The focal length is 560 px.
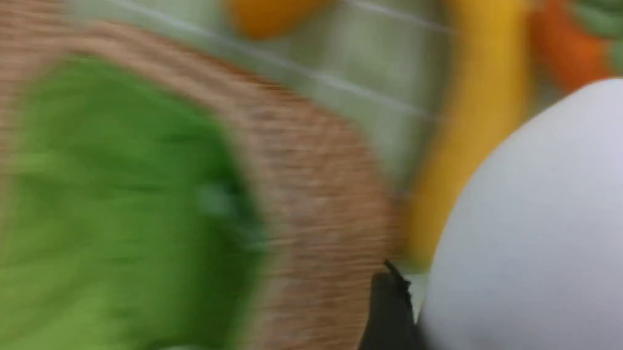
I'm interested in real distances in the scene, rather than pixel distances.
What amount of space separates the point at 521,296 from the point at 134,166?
0.246m

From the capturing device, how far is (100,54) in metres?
0.238

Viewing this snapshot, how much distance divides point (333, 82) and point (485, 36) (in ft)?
0.330

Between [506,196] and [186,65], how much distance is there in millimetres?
160

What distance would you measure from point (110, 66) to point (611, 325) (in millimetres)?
237

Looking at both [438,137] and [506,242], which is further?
[438,137]

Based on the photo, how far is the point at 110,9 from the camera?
0.412 metres

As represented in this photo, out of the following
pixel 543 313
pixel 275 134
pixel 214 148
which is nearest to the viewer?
pixel 543 313

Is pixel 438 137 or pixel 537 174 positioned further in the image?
pixel 438 137

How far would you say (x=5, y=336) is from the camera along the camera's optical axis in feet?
0.997

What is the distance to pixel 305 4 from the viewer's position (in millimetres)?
290

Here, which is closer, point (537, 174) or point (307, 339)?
point (537, 174)

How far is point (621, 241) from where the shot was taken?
80 mm

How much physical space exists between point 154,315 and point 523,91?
0.234 meters

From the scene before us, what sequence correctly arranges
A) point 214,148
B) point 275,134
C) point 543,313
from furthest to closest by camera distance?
point 214,148 > point 275,134 > point 543,313

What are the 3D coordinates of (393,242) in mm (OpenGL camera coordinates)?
(41, -34, -278)

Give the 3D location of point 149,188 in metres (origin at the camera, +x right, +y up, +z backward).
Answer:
(-0.088, -0.007, -0.305)

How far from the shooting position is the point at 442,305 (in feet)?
0.323

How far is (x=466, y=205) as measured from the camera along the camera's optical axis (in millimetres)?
99

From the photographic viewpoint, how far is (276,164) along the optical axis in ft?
0.662

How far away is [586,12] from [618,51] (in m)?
0.020

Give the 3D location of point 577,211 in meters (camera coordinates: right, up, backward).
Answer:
(0.040, -0.005, -0.084)

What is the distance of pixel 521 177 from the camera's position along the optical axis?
0.299 ft
